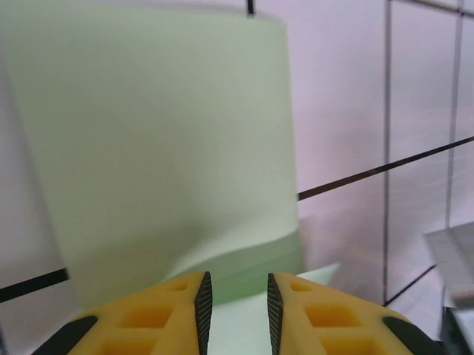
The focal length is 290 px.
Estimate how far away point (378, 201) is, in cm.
18.5
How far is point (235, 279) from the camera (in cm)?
12.6
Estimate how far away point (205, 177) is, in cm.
11.2
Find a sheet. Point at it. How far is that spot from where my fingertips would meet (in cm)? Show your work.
Where the fingertips would meet: at (240, 285), depth ≈ 9.4 cm
Sheet: at (163, 147), depth ≈ 10.1 cm
Forward = object depth - fingertip depth = 10.1 - 9.4 = 0.7 cm
Right of the fingertips ≈ -2.6 cm
Down from the fingertips ≈ -4.5 cm
Straight-line distance = sqrt(forward^2 + right^2 + down^2) = sqrt(0.7^2 + (-2.6)^2 + (-4.5)^2) = 5.2 cm
